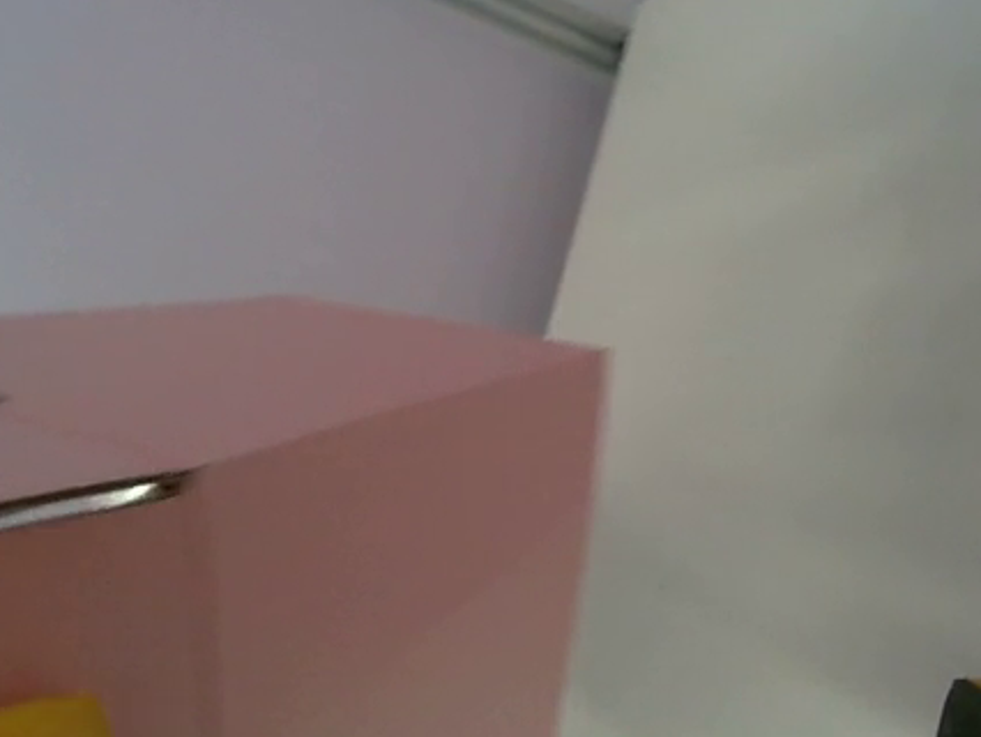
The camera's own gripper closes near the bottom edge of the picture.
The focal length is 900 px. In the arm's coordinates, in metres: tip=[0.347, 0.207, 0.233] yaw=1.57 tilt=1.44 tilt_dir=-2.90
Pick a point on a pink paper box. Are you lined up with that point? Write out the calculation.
Pink paper box: pixel (282, 526)
Spot straight below the gripper: (533, 734)
Gap right in the picture ≈ -0.018 m
Gap up in the picture ≈ 0.031 m
Picture right, in the arm's axes = (cos(yaw), sin(yaw)) = (cos(1.57), sin(1.57)) = (0.001, 1.000)
Picture up, in the arm's axes = (-sin(yaw), cos(yaw)) = (-1.000, 0.001)
Move = gap right × picture right + gap up × picture up = -0.018 × (0.001, 1.000) + 0.031 × (-1.000, 0.001) = (-0.031, -0.018) m
Goal = tip + move = (0.347, 0.207) + (-0.031, -0.018) = (0.316, 0.189) m
Length of the move = √((-0.031)² + (-0.018)²) = 0.036 m
Lined up (within 0.02 m)? 0.036 ≥ 0.02, so no
